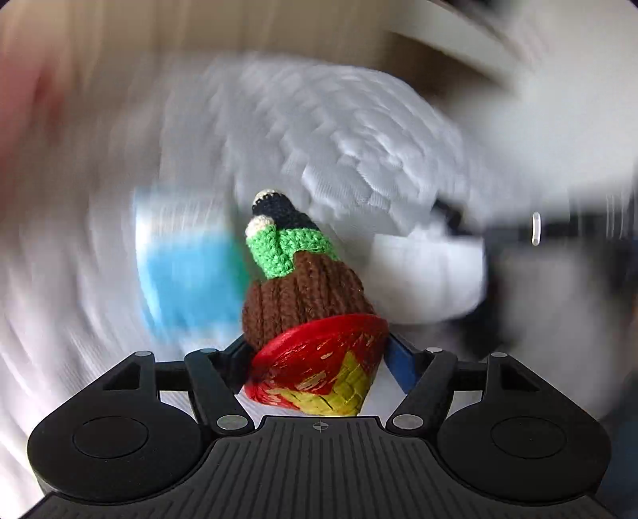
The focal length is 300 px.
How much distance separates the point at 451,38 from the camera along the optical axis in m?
0.76

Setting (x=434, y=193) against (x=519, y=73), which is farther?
(x=519, y=73)

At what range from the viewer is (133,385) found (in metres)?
0.07

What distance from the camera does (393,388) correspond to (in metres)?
0.18

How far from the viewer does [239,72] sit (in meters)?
0.44

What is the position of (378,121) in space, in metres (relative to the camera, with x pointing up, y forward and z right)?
(0.218, 0.412, 0.089)

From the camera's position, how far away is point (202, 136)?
300mm

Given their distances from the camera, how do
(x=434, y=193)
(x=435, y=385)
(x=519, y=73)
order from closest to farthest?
(x=435, y=385) < (x=434, y=193) < (x=519, y=73)

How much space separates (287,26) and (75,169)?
54.0cm

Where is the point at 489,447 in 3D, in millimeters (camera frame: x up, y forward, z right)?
(-39, 47, 36)

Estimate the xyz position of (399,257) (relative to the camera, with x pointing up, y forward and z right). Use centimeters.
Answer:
(0.6, 22.8, 6.2)

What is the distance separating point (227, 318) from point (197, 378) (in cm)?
7.9

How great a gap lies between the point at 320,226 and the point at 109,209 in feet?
0.63

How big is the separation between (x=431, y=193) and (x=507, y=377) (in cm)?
28.0

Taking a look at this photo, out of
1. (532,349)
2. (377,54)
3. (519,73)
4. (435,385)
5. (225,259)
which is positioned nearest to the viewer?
(435,385)

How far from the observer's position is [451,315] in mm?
212

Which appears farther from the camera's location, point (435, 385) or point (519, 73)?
point (519, 73)

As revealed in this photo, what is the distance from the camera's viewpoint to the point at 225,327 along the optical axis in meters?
0.16

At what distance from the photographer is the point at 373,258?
238 millimetres

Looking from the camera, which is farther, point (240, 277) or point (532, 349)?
point (532, 349)

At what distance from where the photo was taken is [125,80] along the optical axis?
0.37 m

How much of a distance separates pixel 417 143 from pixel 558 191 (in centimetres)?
110.3

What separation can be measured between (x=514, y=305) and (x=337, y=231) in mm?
190
